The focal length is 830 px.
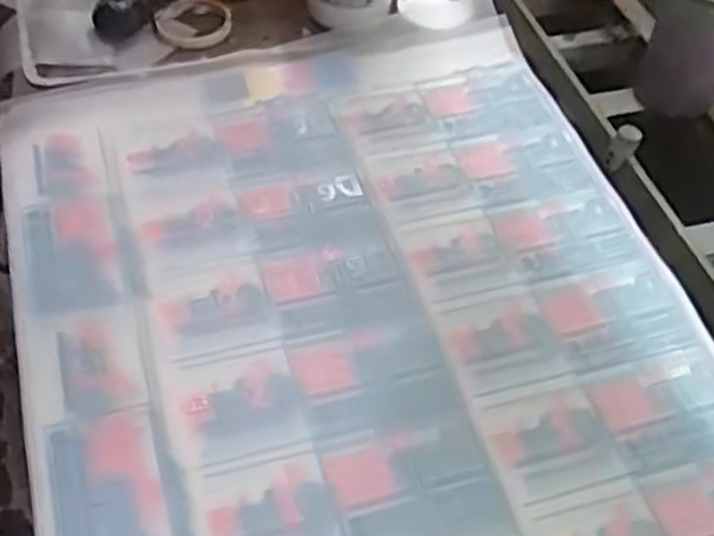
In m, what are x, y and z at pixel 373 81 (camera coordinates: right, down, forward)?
(0.019, -0.221, 0.978)

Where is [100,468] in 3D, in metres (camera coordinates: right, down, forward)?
(-0.205, 0.160, 0.659)

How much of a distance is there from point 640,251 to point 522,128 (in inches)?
7.64

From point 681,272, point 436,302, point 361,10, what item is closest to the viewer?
point 436,302

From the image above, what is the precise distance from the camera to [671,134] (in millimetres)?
1050

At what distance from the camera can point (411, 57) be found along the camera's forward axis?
1015 millimetres

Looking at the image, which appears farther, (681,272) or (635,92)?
(635,92)

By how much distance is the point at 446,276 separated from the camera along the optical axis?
0.810m

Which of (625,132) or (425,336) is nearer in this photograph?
(425,336)

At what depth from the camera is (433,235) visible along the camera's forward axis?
33.15 inches

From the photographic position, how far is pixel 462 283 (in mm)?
808

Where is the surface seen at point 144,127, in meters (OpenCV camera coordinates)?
(-0.233, -0.154, 0.892)

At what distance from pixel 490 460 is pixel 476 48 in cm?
54.8

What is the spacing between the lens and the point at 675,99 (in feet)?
3.385

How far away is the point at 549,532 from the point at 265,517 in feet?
0.729

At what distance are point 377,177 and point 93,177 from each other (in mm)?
296

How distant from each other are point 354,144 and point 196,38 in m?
0.253

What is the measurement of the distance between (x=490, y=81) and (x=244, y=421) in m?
0.541

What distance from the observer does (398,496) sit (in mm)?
672

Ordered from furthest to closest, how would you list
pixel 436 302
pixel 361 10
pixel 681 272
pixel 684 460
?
pixel 361 10
pixel 681 272
pixel 436 302
pixel 684 460

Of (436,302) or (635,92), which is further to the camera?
(635,92)

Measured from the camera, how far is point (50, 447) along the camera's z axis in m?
0.670

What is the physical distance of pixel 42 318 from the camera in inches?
29.15
